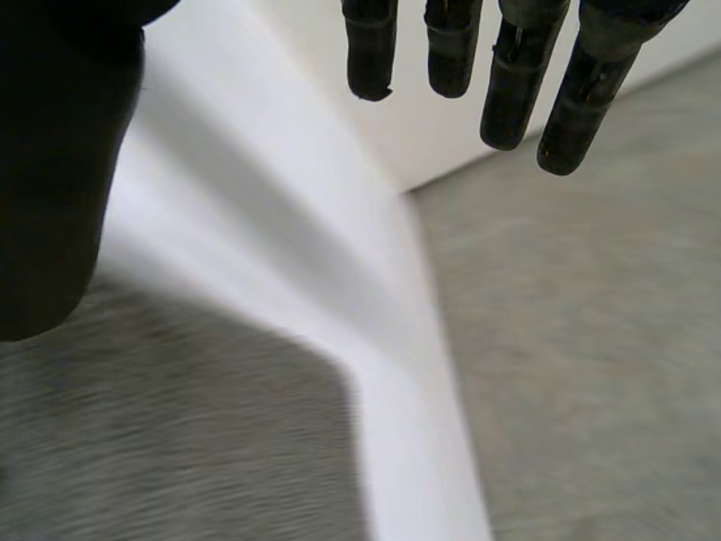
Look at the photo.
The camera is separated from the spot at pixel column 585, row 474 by 622 millimeters.
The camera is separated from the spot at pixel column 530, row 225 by 813 millimeters.
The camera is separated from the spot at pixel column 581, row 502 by 611 millimeters.
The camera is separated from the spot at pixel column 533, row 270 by 776 millimeters.
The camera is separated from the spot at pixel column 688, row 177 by 723 millimeters.
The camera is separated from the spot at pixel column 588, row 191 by 791 millimeters.
